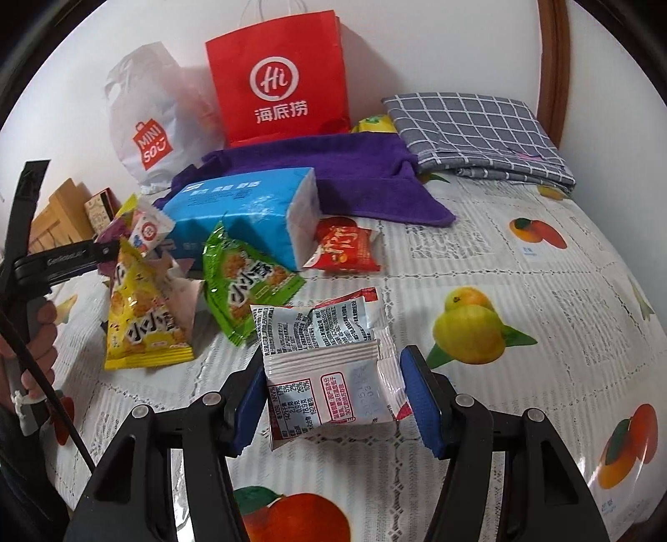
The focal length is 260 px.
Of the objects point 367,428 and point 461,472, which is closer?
point 461,472

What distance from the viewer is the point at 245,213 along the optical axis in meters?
0.175

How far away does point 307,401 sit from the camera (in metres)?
0.094

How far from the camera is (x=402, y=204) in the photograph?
0.760ft

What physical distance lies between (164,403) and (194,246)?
136mm

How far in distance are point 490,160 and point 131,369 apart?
1.553ft

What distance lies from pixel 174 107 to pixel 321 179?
1.159 feet

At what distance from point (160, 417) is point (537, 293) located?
24.8cm

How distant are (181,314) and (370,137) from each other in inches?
14.87

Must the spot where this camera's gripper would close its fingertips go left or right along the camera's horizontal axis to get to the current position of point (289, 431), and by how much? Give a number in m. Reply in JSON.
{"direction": "left", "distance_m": 0.021}

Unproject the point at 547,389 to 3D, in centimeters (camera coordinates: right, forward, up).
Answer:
(13.2, 11.1, -6.7)

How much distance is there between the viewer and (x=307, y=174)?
0.212 meters

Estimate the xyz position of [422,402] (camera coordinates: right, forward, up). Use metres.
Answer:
(0.029, 0.078, -0.041)

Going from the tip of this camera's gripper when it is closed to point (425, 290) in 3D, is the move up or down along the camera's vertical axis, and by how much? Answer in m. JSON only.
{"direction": "up", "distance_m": 0.031}

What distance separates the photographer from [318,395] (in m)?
0.095

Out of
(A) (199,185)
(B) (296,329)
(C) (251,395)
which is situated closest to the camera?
(C) (251,395)

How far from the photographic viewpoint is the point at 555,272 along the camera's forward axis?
17.6 cm

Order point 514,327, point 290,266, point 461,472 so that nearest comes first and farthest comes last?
1. point 461,472
2. point 514,327
3. point 290,266

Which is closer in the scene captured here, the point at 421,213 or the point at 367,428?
the point at 367,428

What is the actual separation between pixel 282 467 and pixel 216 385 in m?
0.066

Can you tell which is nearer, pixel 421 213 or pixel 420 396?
pixel 420 396

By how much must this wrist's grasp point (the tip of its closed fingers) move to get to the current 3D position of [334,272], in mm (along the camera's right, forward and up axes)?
(-4, 73, 45)

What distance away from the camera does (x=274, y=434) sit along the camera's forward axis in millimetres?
90

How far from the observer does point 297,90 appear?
332mm

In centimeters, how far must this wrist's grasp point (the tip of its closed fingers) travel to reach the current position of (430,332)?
6.4

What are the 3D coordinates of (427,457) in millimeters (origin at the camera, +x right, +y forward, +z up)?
(45, 103, -88)

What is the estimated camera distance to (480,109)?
1.180 feet
